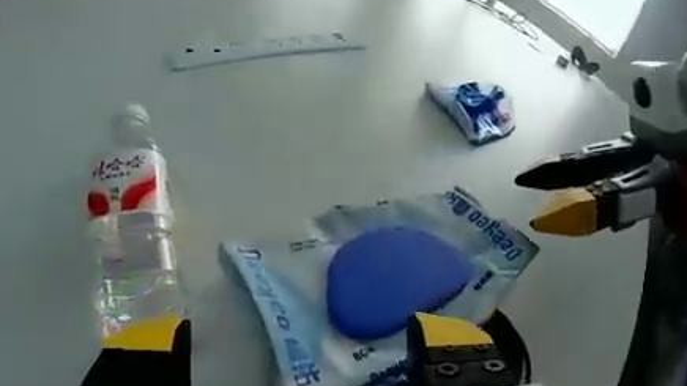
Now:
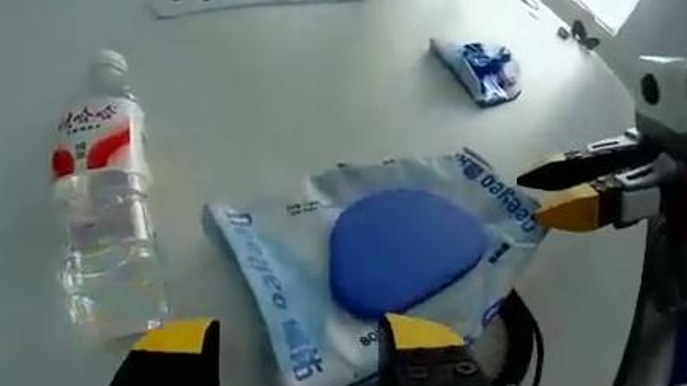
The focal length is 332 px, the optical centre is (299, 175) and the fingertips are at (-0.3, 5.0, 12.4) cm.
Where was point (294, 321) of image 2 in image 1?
[295, 340]
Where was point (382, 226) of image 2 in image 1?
[374, 259]
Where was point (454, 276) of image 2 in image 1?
[440, 301]
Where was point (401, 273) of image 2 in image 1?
[390, 299]
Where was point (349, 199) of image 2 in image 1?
[345, 237]
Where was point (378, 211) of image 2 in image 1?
[372, 247]
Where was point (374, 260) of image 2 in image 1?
[366, 288]
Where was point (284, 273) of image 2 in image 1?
[287, 299]
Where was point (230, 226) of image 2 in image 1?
[243, 260]
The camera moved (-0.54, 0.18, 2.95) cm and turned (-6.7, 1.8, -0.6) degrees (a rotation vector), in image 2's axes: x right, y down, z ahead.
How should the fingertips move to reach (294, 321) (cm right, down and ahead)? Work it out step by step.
Match in image 1: (295, 340)
Lens distortion: too large to triangulate
Depth by eye ≈ 13.3 cm
Right of the camera ≈ -0.2 cm
Down from the camera ≈ 6.3 cm
Offset = (right, down, depth) - fingertips = (-0.2, 6.3, 13.3) - (-0.3, 5.0, 12.4) = (0.1, 1.3, 0.9) cm
Between the fingers? maybe
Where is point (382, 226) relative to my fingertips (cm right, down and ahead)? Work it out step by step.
Match in image 1: (374, 259)
Lens distortion: small
With the camera's turn undone = (374, 259) rotated by (6.7, -1.8, 0.6) degrees = (361, 219)
Disparity in x = 361 - 382 = -21 px
Pixels from centre = 361 - 299 = 62 px
Depth = (focal length · move right - pixels from centre · move ahead) / disparity = (332 · (-0.54) - 62 · 2.95) / (-21) = (-179.28 - 182.9) / (-21) = -362.18 / (-21) = 17.2 cm
Right of the camera = (x - centre x) · depth / focal length = (382 - 299) · 17.2 / 332 = 4.3 cm
Down from the camera = (y - centre y) · depth / focal length = (226 - 175) · 17.2 / 332 = 2.6 cm
Offset = (right, down, depth) - fingertips = (4.3, 2.6, 17.2) - (-0.3, 5.0, 12.4) = (4.6, -2.4, 4.8) cm
Between the fingers? no
